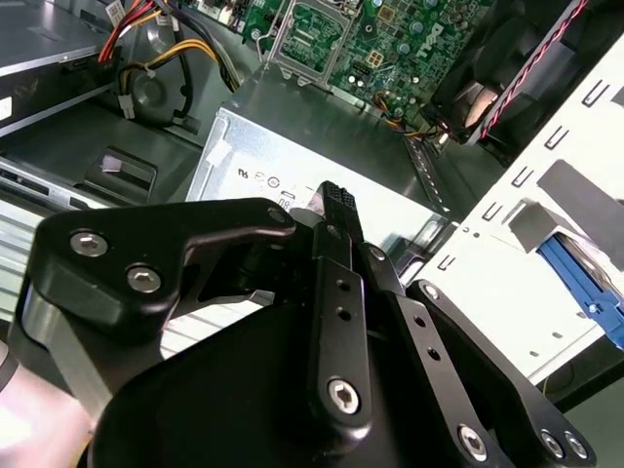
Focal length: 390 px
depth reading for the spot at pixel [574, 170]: 33.4 cm
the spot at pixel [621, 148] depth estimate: 34.3 cm
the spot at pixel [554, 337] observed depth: 48.2 cm
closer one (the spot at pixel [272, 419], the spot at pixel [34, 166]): The spot at pixel [272, 419]
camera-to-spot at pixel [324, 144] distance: 21.9 cm
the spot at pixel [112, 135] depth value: 30.9 cm
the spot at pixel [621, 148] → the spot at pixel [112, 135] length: 44.1 cm
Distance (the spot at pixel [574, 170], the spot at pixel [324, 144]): 25.2 cm
